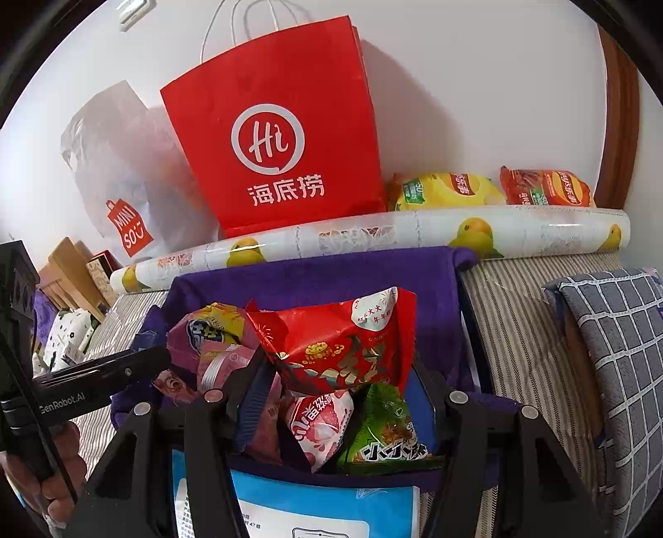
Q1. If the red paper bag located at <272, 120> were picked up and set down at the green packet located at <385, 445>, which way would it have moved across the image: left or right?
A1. right

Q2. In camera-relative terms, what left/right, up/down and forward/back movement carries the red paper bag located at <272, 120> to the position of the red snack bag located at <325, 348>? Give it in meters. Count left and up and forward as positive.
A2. [-0.061, -0.188, -0.123]

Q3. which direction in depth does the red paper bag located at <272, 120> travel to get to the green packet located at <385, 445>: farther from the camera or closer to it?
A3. closer

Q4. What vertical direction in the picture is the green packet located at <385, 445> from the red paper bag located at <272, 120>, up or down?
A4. down

